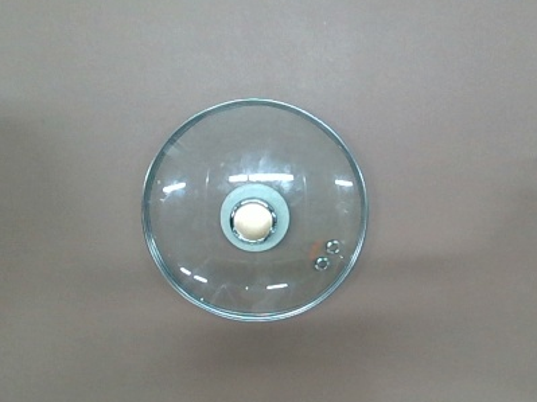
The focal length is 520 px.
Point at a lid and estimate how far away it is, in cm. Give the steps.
Position in the image: (255, 196)
Opposite edges: (143, 210), (366, 210)
Span in pixels = 366 - 143 = 223 px
Actual span: about 23.9 cm
Distance from the camera = focal length * actual span / span in pixels = 520 * 23.9 / 223 = 55.7 cm
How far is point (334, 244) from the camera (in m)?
0.563
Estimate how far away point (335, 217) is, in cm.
56.2
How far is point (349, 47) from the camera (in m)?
0.540
